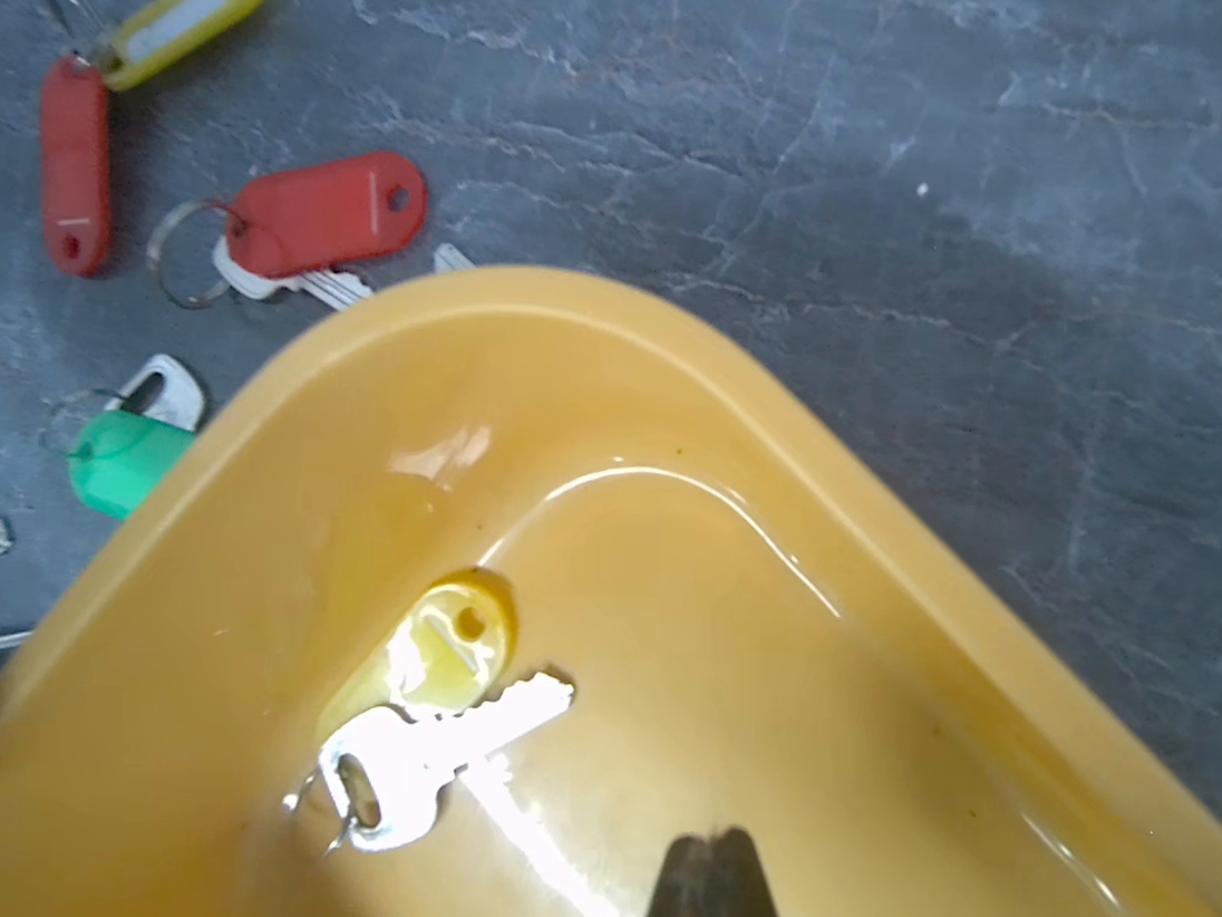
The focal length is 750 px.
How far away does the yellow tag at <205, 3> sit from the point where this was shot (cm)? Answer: The camera is 17.8 centimeters from the yellow tag at <205, 3>.
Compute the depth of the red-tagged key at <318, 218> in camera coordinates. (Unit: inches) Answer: That's 6.6 inches.
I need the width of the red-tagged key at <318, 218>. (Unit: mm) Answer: It measures about 22 millimeters.
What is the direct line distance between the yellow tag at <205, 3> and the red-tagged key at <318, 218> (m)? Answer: Close to 0.060 meters.
